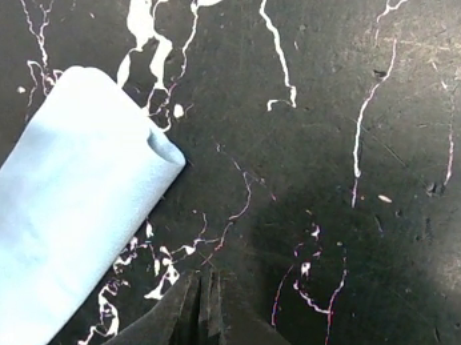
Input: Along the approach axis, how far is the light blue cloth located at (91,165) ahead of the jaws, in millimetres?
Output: 66 millimetres
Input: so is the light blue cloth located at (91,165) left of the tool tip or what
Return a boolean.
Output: True
